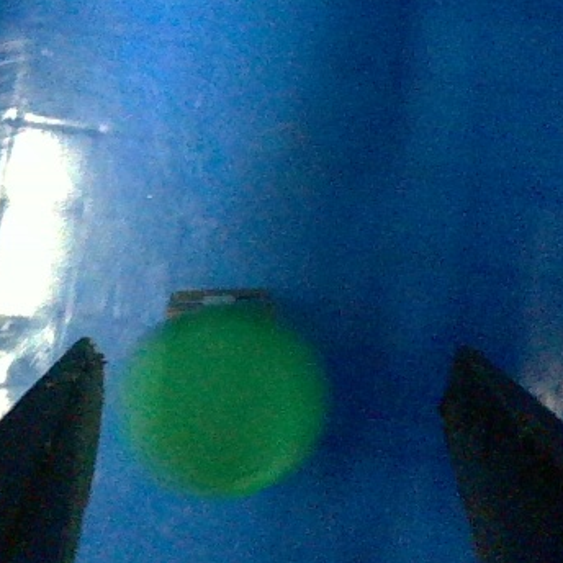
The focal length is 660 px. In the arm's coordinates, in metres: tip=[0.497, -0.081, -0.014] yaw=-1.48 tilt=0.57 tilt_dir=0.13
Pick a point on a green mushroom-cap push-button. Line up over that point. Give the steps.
Green mushroom-cap push-button: pixel (225, 400)
Where the gripper would land: (264, 345)
Error right in the image ≈ -0.007 m
Error up in the image ≈ -0.009 m
Image right, in the arm's axes = (cos(yaw), sin(yaw)) = (cos(-1.48), sin(-1.48)) = (0.091, -0.996)
Image up, in the arm's axes = (-sin(yaw), cos(yaw)) = (0.996, 0.091)
Move = error right × image right + error up × image up = -0.007 × (0.091, -0.996) + (-0.009) × (0.996, 0.091) = (-0.010, 0.006) m
Goal = tip + move = (0.497, -0.081) + (-0.010, 0.006) = (0.487, -0.075) m
Length of the move = √((-0.010)² + 0.006²) = 0.012 m
Already lined up (within 0.02 m)? 0.012 < 0.02, so yes
